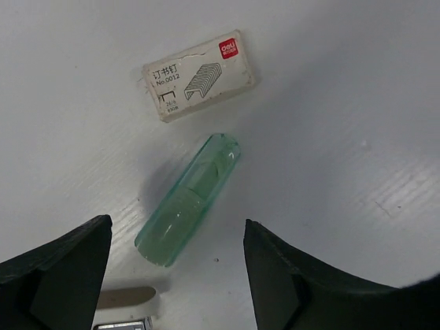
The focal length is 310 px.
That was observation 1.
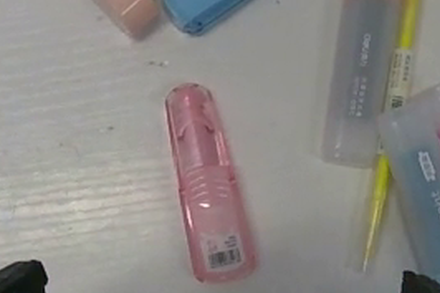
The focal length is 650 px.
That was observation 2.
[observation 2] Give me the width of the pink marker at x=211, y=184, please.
0.025 meters

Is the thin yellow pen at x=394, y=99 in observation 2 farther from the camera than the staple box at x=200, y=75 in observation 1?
yes

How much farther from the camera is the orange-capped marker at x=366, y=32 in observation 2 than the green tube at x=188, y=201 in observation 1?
0.103 meters

